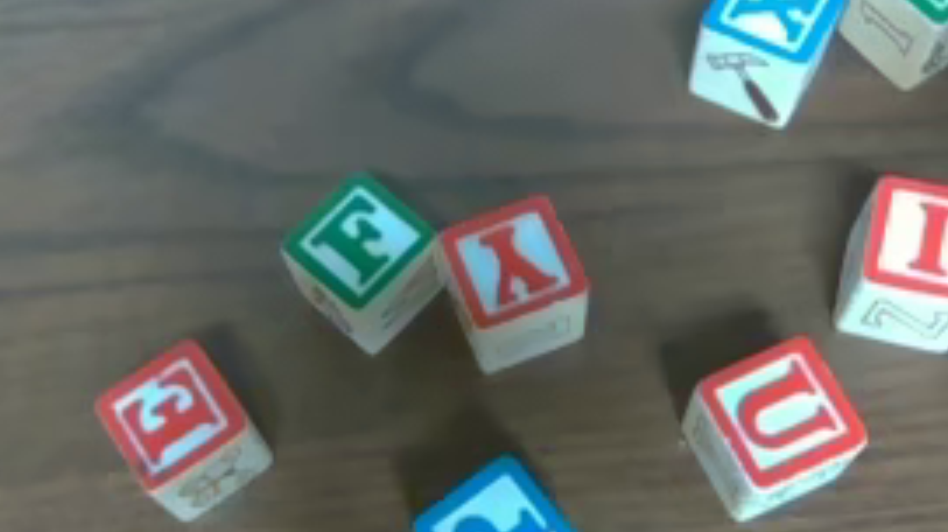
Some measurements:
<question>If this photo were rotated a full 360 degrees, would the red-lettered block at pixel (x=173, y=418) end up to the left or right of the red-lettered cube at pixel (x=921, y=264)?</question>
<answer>left</answer>
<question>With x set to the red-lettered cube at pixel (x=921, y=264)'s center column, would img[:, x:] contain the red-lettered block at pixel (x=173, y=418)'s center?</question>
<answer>no</answer>
